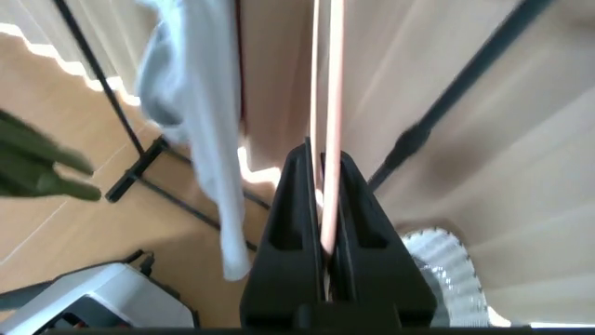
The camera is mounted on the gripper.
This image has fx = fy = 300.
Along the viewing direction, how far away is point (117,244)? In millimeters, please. 967
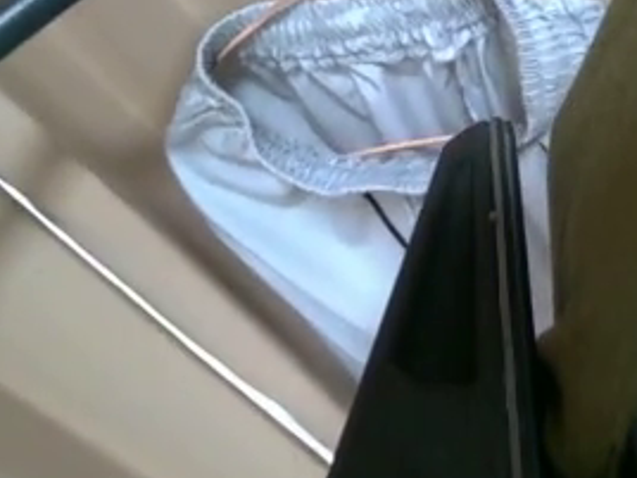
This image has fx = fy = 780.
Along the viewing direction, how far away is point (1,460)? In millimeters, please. 622
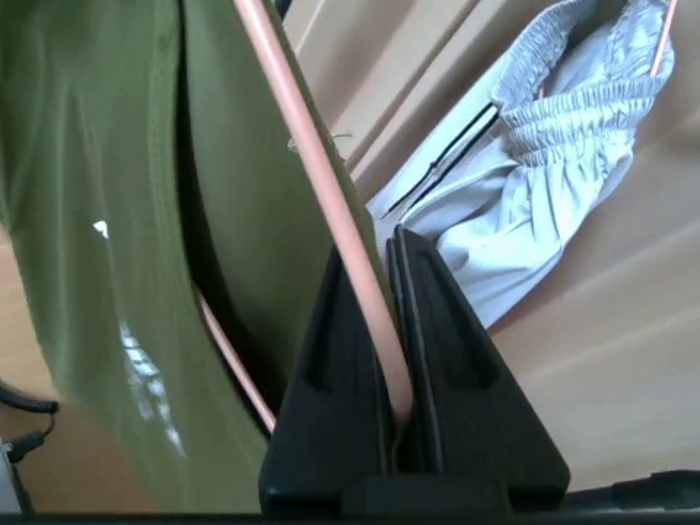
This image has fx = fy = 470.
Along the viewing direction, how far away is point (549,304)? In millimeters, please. 687
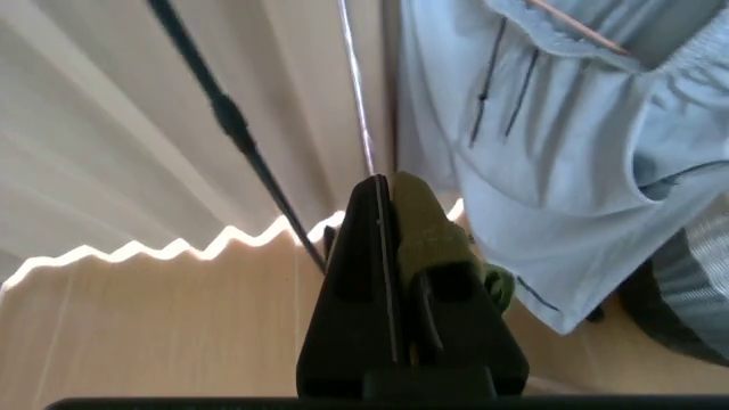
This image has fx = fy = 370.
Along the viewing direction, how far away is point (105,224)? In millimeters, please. 1022
